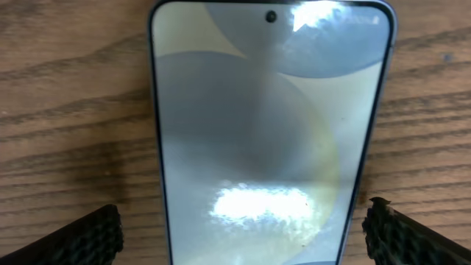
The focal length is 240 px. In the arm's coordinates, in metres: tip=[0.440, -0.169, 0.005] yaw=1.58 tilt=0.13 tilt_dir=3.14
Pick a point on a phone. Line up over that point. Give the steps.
Phone: pixel (268, 132)
Going straight down, the gripper lands at: (233, 215)
Offset right in the picture ≈ 0.012 m
Offset up in the picture ≈ 0.035 m
Picture right, in the arm's axes = (cos(yaw), sin(yaw)) = (cos(1.58), sin(1.58)) = (-0.009, 1.000)
Picture up, in the arm's axes = (-sin(yaw), cos(yaw)) = (-1.000, -0.009)
Move = offset right · picture right + offset up · picture up = 0.012 · (-0.009, 1.000) + 0.035 · (-1.000, -0.009) = (-0.035, 0.012) m
New position = tip + move = (0.440, -0.169) + (-0.035, 0.012) = (0.405, -0.157) m
Distance to move = √((-0.035)² + 0.012²) = 0.037 m
Lined up to begin with (within 0.02 m)? 0.037 ≥ 0.02, so no
